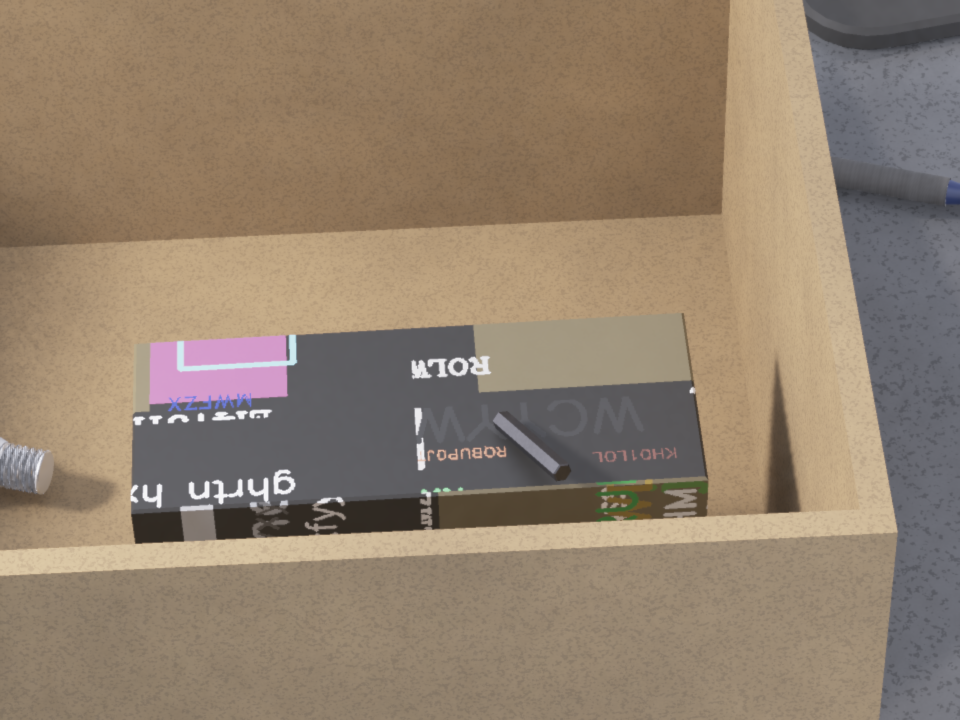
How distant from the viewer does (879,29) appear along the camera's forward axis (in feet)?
3.81

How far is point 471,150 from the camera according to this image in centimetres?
108.1

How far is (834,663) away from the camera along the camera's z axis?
81.4 centimetres

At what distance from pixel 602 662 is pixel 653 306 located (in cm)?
28.2

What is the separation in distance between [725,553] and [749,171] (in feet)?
0.81

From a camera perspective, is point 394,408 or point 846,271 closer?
point 846,271

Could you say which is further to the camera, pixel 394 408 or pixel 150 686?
pixel 394 408

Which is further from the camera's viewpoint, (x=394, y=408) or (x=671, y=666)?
(x=394, y=408)

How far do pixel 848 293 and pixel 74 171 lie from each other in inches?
13.03

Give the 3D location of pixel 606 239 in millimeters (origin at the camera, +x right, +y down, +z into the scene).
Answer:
(41, -39, 1098)

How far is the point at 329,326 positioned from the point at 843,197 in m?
0.18

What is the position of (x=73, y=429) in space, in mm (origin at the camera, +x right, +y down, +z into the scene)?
(-126, 22, 1042)

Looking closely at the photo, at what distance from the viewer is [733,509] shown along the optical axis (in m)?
1.01

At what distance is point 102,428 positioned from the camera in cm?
104.2

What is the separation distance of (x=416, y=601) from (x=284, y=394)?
0.473 feet

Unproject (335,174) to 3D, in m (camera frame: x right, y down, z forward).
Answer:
(-0.047, -0.060, 1.085)

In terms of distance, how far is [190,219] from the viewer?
1096 mm

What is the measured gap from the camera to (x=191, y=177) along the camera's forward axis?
1.08 metres

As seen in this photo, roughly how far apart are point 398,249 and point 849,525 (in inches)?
13.45

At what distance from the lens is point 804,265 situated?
34.47 inches

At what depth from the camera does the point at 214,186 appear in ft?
3.57
